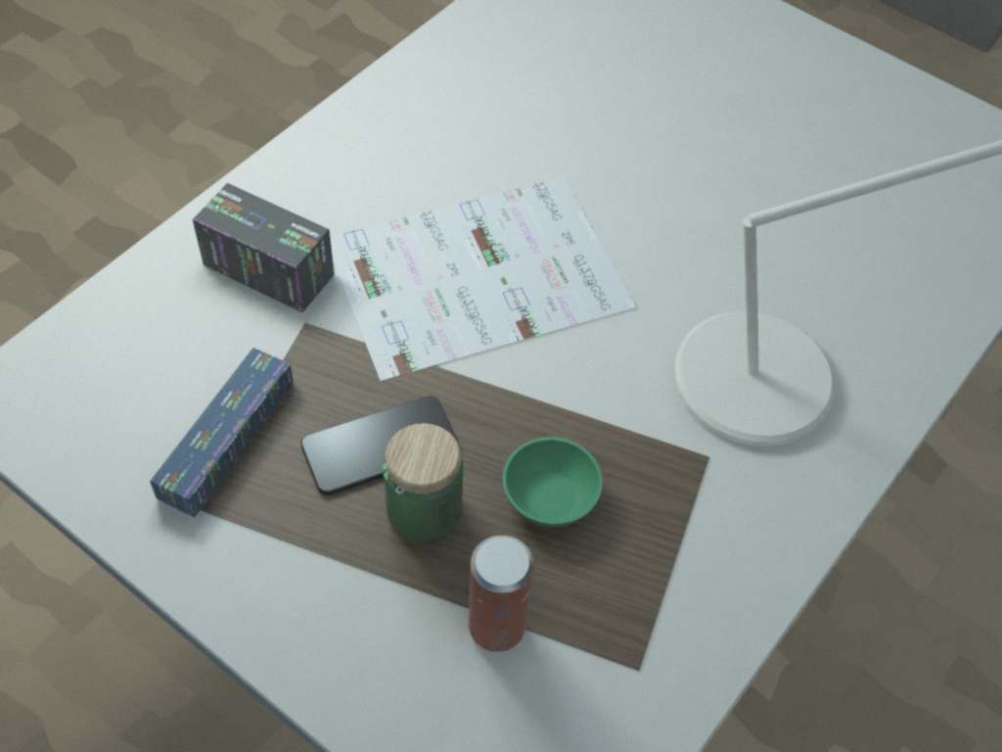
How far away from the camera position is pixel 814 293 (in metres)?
1.411

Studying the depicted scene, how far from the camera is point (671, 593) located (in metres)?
1.192

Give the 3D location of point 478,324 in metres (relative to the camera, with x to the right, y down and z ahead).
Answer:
(-0.025, -0.056, 1.366)

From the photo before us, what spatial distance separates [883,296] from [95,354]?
867 mm

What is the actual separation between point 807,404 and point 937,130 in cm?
48.9

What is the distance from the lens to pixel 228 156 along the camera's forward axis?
2336 millimetres

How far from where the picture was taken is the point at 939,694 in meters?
1.781

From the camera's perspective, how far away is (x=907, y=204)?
1.496 meters

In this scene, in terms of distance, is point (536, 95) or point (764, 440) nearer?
point (764, 440)

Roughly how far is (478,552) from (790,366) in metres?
0.452

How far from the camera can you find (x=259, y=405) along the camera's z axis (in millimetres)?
1255

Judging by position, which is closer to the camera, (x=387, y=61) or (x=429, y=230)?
(x=429, y=230)

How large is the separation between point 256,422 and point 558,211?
442 mm

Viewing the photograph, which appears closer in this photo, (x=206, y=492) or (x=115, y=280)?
(x=206, y=492)

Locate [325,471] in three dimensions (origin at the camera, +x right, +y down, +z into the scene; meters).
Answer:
(-0.174, 0.095, 1.243)

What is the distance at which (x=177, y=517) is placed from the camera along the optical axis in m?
1.219

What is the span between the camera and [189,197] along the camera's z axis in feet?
7.457

